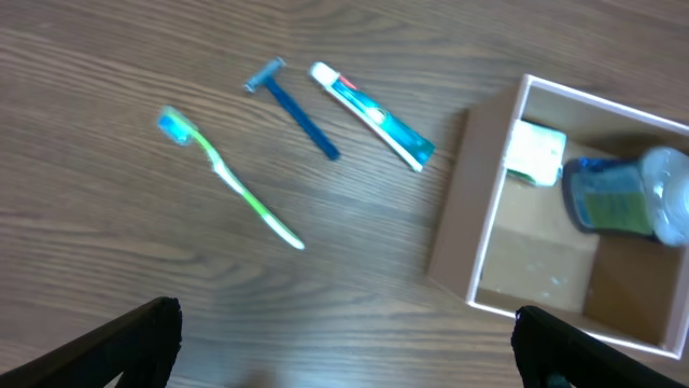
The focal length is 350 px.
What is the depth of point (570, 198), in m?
0.370
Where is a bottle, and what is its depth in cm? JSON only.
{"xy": [626, 194], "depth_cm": 30.3}
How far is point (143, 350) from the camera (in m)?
0.080
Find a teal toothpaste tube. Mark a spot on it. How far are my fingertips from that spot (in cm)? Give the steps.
Where the fingertips would meet: at (342, 318), depth ≈ 9.5 cm
Teal toothpaste tube: at (412, 147), depth ≈ 35.4 cm
Ahead = object depth − fingertip depth = 35.4 − 9.5 = 25.9 cm
Right of the fingertips ≈ 6.9 cm
Down from the fingertips ≈ -8.2 cm
Total distance = √(ahead² + right² + down²) = √(25.9² + 6.9² + (-8.2)²) = 28.0 cm
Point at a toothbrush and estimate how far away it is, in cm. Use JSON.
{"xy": [180, 129], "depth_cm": 32.9}
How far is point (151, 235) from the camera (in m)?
0.338
